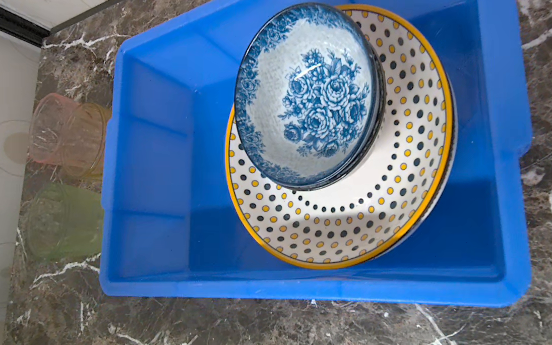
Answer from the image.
Camera-to-blue bin at (321,286) range? Measure in metres.
0.214 metres, roughly.
Camera-to-dotted plate at (346,218) range? Measure in metres.
0.276 metres, roughly.
Camera-to-pixel (361,169) range? Measure in metres.
0.273 metres, roughly.
Camera-to-pixel (153,41) range? Measure in metres.
0.374 metres, roughly.
Camera-to-pixel (165,172) range? Measure in metres.
0.416 metres, roughly.
Camera-to-pixel (168,118) range? Measure in metres.
0.429 metres, roughly.
Estimate, in the real 3D scene, the distance from pixel (165,172) to the blue bin at (321,286). Measure in metres.
Roughly 0.261 metres.
